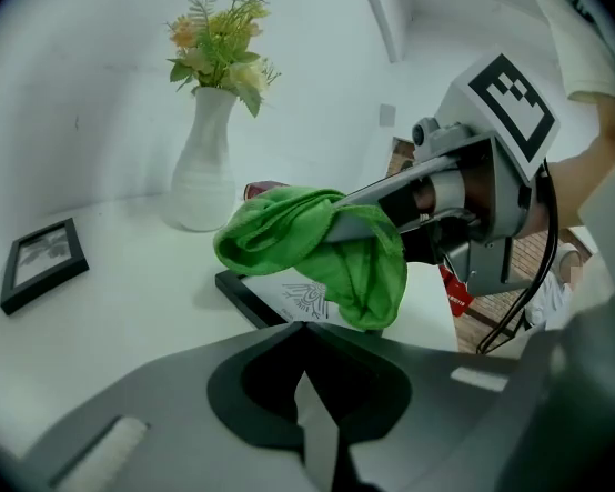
So how far away from us is the point at (191, 328) in this picture (cm)?

about 10.3 centimetres

As seen in the photo, which lies farther from the camera: the point at (354, 229) or the point at (434, 262)?

the point at (434, 262)

What distance is the point at (410, 314) from the camera at (cm)?

about 18.6 centimetres

Tell me the distance from the camera to the point at (364, 199). [cm]

about 9.3 centimetres

does the point at (365, 109) sit closer to the lens than the point at (155, 166) does
Return a boolean.

false

